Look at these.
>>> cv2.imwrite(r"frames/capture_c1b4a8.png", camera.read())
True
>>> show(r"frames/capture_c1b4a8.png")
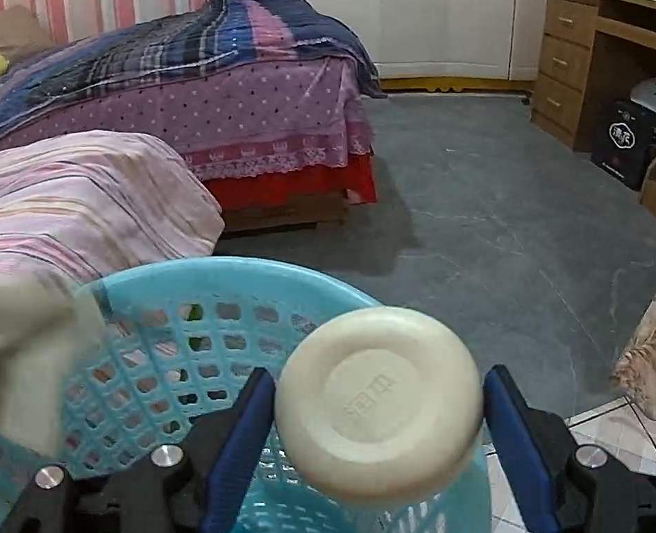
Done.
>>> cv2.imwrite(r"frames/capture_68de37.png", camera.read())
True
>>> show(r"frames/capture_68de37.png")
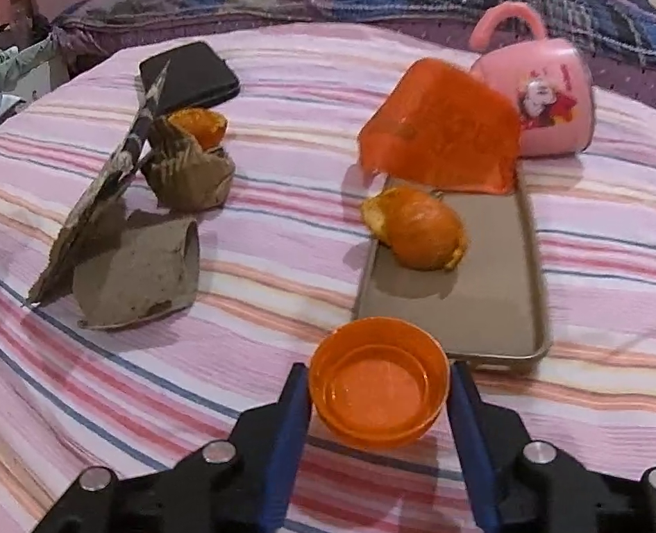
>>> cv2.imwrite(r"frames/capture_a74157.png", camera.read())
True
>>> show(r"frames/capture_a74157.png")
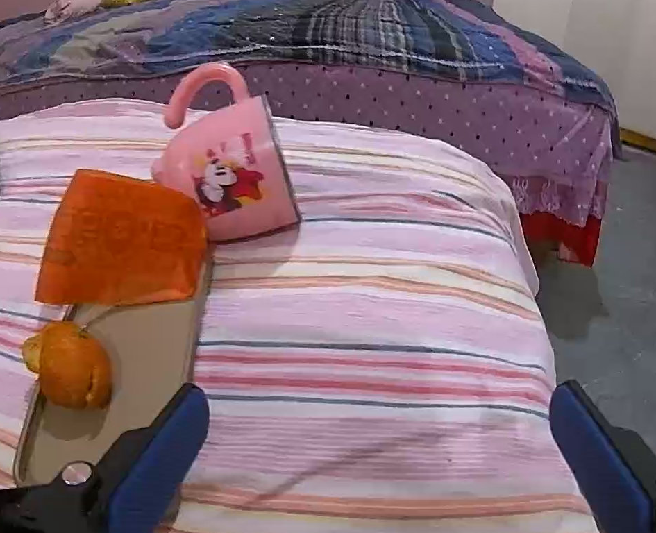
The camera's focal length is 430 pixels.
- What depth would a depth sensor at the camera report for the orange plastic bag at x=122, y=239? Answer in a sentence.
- The distance between the lens and the orange plastic bag at x=122, y=239 is 7.5 inches.
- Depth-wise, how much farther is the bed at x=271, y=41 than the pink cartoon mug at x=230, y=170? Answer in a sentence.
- With the pink cartoon mug at x=230, y=170 set to zero depth, the bed at x=271, y=41 sits at 20.6 inches.
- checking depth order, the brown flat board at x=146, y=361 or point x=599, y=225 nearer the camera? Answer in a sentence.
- Out of the brown flat board at x=146, y=361 and point x=599, y=225, closest to the camera is the brown flat board at x=146, y=361.
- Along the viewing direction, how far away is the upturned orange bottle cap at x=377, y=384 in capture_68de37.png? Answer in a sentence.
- The upturned orange bottle cap at x=377, y=384 in capture_68de37.png has a depth from the camera of 4.5 inches.
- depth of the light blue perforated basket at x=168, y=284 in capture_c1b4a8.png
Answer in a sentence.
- The camera is separated from the light blue perforated basket at x=168, y=284 in capture_c1b4a8.png by 9.2 inches.
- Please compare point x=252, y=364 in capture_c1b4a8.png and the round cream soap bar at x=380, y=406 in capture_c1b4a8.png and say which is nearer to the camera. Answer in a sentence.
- When point x=252, y=364 in capture_c1b4a8.png and the round cream soap bar at x=380, y=406 in capture_c1b4a8.png are compared by distance to the camera, the closer is the round cream soap bar at x=380, y=406 in capture_c1b4a8.png.
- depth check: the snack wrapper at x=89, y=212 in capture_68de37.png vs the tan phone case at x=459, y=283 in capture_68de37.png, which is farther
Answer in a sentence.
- Out of the snack wrapper at x=89, y=212 in capture_68de37.png and the tan phone case at x=459, y=283 in capture_68de37.png, the one further from the camera is the tan phone case.
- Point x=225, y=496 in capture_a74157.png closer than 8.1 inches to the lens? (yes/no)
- Yes
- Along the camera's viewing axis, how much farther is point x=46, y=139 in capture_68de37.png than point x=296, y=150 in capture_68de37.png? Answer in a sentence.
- The extra depth of point x=46, y=139 in capture_68de37.png over point x=296, y=150 in capture_68de37.png is 2.3 inches.
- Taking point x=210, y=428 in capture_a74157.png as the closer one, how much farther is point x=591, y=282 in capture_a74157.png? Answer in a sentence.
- The depth of point x=591, y=282 in capture_a74157.png minus the depth of point x=210, y=428 in capture_a74157.png comes out to 32.7 inches.
